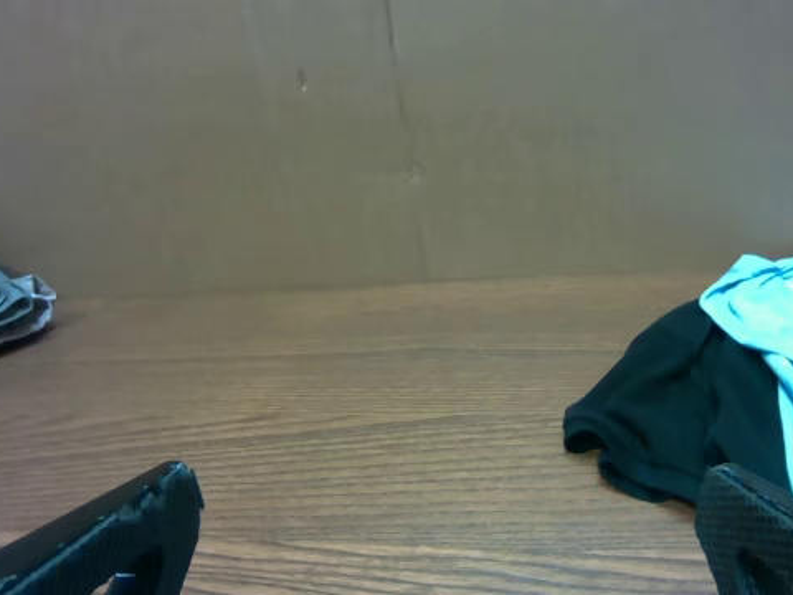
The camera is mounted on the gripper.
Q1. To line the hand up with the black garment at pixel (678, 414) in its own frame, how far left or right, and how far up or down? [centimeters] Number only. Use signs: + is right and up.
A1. [15.2, -14.9]

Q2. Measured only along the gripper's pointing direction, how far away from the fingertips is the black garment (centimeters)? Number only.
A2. 22.1

